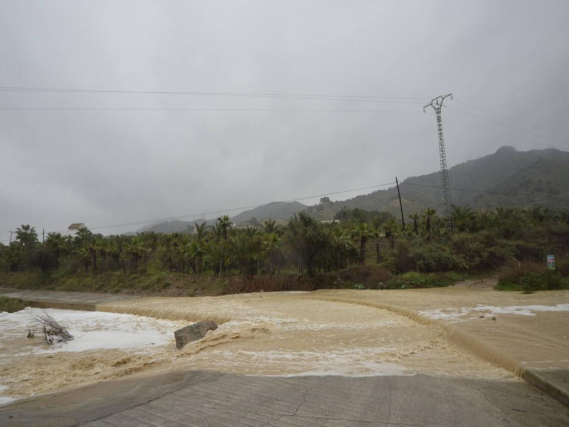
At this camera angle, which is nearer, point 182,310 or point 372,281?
point 182,310

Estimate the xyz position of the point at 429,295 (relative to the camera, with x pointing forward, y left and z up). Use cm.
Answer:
(2327, -931, -535)

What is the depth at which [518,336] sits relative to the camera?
34.9 feet

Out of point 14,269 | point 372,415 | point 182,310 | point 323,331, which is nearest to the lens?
point 372,415

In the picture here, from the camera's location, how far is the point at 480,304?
1761 centimetres

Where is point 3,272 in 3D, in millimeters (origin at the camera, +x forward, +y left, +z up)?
(62268, 52833, -11041)

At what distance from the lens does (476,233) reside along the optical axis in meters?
37.9

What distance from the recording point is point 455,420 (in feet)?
18.0

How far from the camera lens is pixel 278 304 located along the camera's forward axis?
24.0m

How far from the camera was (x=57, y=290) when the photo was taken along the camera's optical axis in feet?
154

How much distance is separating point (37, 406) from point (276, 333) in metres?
8.63

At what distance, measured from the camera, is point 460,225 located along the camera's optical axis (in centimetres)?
4365

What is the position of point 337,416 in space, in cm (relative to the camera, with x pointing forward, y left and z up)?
(555, -82, -319)

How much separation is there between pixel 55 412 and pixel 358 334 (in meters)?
10.2

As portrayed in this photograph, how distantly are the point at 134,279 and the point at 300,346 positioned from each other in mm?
37515

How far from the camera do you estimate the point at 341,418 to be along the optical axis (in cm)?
547

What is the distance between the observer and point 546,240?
35.5 meters

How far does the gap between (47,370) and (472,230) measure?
145ft

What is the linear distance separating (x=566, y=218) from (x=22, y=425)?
196 ft

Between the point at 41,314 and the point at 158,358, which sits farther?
the point at 41,314

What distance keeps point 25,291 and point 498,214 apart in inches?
2589

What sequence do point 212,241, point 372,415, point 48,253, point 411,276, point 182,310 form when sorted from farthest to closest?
1. point 48,253
2. point 212,241
3. point 411,276
4. point 182,310
5. point 372,415
